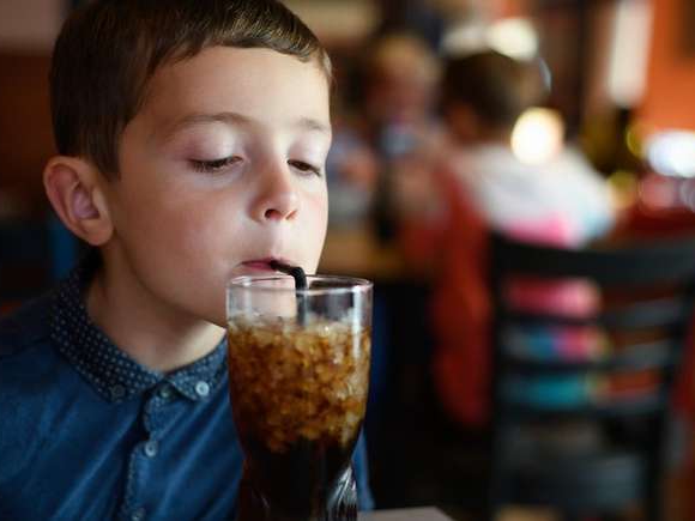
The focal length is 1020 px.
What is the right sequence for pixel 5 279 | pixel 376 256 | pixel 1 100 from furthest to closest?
pixel 1 100
pixel 5 279
pixel 376 256

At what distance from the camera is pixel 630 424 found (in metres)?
2.34

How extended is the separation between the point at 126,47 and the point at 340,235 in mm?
2176

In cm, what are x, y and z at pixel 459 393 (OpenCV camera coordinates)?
(26, 30, 233)

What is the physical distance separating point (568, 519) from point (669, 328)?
89cm

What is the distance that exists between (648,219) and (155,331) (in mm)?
2026

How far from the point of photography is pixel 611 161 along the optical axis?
5.76m

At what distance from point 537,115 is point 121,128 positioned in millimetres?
6471

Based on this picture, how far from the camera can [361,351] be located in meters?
0.70

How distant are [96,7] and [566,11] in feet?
27.8

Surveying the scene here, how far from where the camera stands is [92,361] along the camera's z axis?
88 cm

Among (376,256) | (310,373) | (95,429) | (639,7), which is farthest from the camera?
(639,7)

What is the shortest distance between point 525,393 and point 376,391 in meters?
0.67

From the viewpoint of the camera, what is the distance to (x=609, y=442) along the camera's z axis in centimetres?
235

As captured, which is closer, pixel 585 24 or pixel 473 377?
pixel 473 377

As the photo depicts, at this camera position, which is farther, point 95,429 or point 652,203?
point 652,203

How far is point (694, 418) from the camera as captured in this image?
2.55 metres

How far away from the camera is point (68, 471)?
88 centimetres

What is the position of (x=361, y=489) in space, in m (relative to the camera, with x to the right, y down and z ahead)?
(0.01, 0.22, 0.98)

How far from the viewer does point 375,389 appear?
2.75 meters

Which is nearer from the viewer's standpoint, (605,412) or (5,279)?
(605,412)

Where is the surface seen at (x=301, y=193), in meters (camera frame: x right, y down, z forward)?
(-0.04, -0.05, 0.79)

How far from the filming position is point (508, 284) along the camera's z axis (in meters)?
2.03
